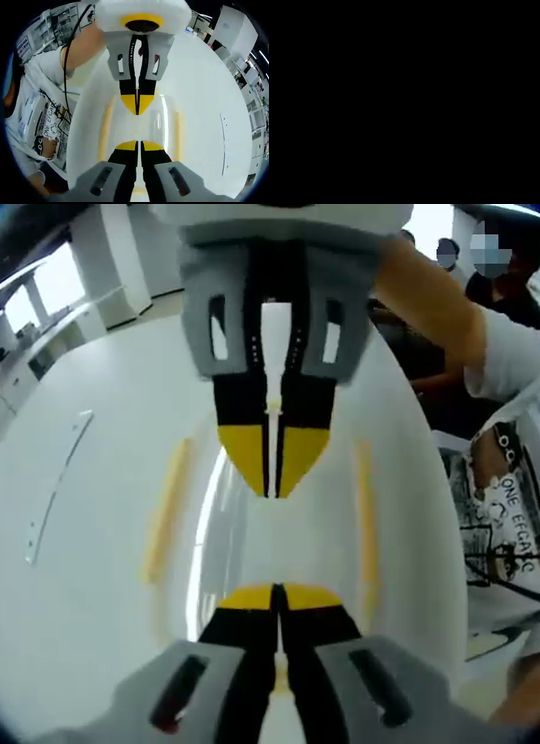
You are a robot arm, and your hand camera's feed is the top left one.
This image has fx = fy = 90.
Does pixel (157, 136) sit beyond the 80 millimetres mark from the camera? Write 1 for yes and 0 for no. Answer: 1
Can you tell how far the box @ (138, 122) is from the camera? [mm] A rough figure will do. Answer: Around 222 millimetres.
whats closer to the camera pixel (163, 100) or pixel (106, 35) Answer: Pixel (106, 35).
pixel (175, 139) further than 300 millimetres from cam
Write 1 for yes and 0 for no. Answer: 0
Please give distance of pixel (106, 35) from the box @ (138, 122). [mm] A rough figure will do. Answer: Around 197 millimetres.
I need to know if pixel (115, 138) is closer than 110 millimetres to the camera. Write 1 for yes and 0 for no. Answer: 0
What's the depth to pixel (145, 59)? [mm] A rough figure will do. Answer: Around 97 millimetres.
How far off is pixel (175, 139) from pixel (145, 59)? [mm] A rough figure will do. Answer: Around 205 millimetres.
